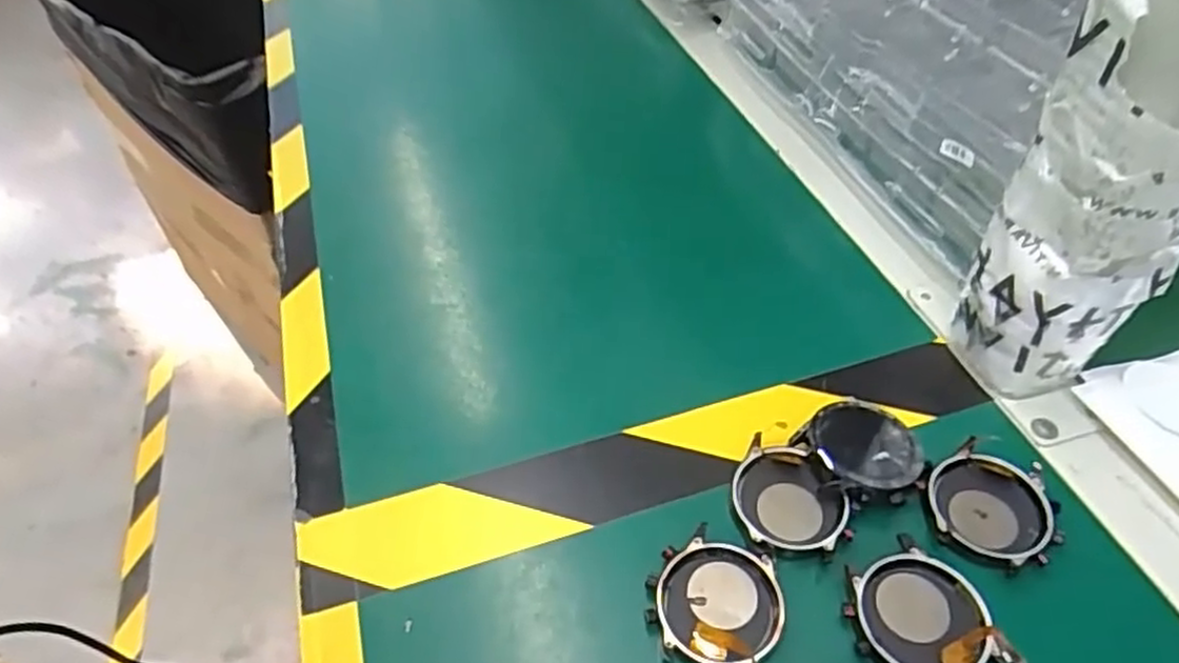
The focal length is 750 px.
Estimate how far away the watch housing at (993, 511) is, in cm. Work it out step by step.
Edge pixels: (925, 482), (1063, 539)
Real size ≈ 5.8 cm
Apparent size = √((1063 - 925)² + (539 - 482)²) = 149 px
Depth = focal length · real size / apparent size = 750 · 5.8 / 149 = 29.2 cm
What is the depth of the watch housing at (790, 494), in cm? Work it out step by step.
Edge pixels: (788, 445), (788, 552)
Real size ≈ 4.2 cm
Apparent size = 552 - 445 = 107 px
Depth = focal length · real size / apparent size = 750 · 4.2 / 107 = 29.4 cm
